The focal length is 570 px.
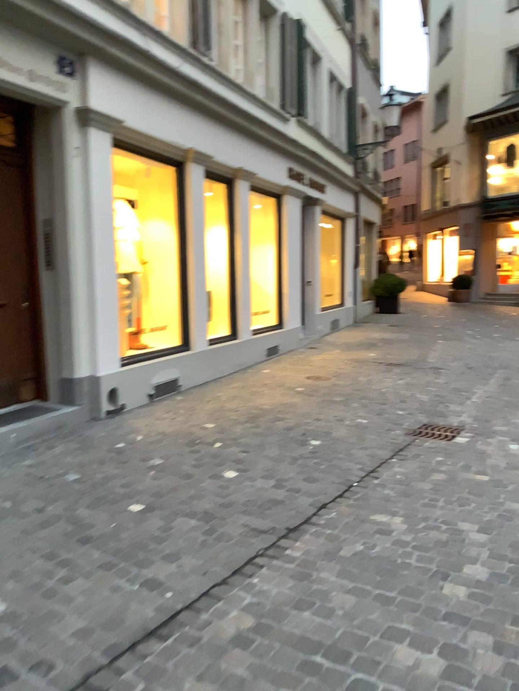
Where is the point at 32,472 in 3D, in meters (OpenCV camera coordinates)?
(-1.53, 0.91, 3.86)

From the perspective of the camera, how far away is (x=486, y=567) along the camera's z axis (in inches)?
101

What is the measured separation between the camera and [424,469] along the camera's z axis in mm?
3914

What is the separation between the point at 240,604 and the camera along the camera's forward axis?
7.79 ft

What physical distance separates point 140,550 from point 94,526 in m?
0.39

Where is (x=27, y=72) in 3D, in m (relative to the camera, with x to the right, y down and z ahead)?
(-1.75, -2.01, 4.31)

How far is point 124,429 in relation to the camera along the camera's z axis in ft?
16.0

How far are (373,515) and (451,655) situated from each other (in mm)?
1218

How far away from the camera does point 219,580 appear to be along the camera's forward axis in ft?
8.42

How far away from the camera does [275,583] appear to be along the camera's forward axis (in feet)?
8.31

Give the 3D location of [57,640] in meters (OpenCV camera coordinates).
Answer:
(-0.76, 1.14, 2.15)

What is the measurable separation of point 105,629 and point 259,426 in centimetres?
286

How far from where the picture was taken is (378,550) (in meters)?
2.79

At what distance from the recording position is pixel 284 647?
2.08 m

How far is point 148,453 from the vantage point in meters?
4.26

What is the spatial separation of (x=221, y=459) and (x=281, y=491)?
71 cm
